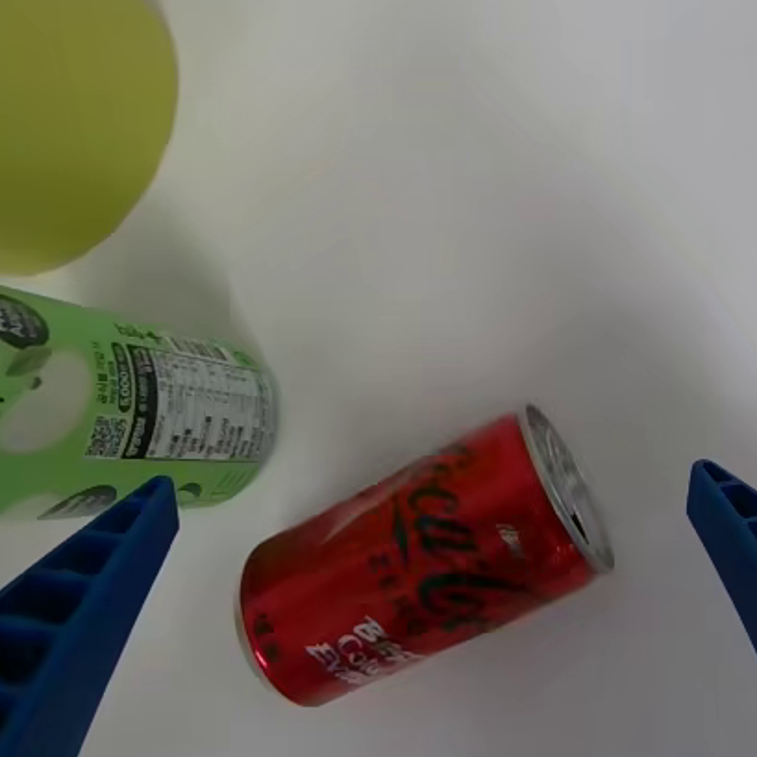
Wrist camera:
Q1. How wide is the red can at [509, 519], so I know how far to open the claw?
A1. The red can at [509, 519]: about 4.9 centimetres.

